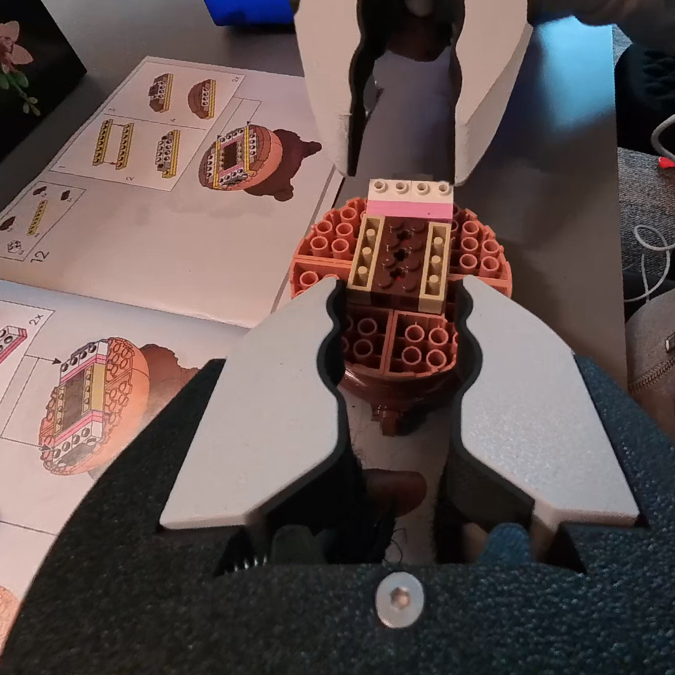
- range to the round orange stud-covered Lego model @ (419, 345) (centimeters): 13.6
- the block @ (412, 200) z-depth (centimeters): 15.0
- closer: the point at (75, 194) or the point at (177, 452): point at (177, 452)
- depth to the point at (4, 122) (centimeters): 27.7
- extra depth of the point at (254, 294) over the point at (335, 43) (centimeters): 8.1
